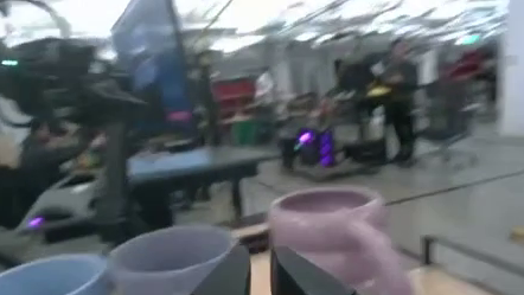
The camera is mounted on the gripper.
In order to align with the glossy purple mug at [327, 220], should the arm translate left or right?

Right

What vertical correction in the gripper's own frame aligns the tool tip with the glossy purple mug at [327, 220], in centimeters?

Down 5.2 cm

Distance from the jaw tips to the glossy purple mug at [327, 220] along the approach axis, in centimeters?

About 13.9 cm

